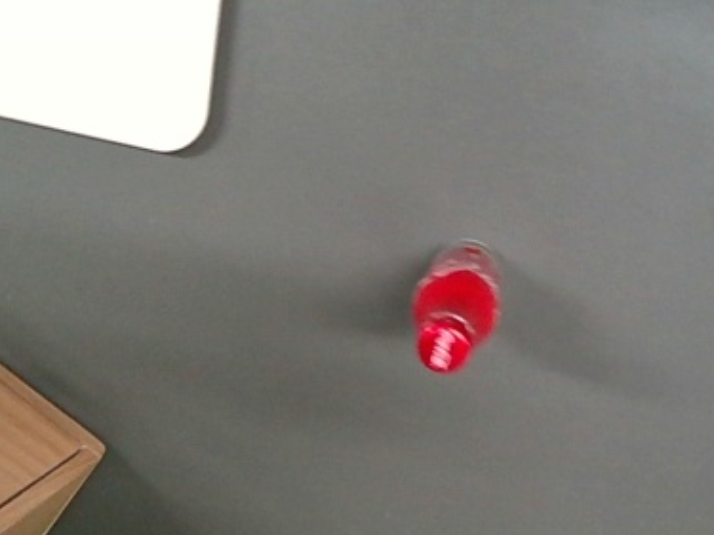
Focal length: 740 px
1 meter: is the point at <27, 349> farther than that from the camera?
nope

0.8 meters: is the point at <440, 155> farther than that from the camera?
nope

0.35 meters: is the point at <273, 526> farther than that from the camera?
yep

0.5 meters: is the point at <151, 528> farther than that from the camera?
yep

